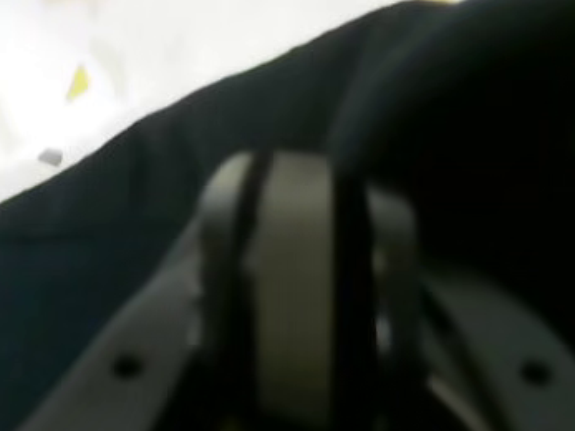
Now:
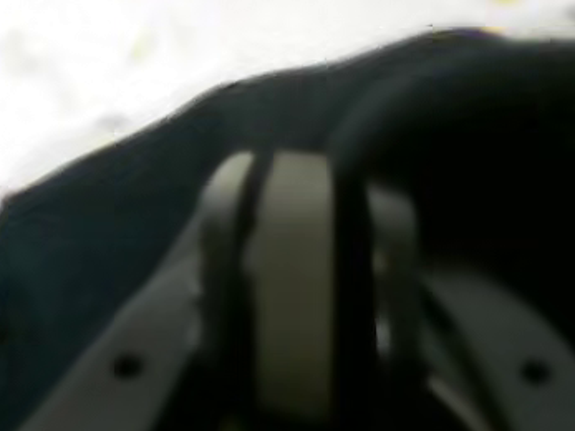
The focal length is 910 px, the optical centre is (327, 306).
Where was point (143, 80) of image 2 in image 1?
[78, 115]
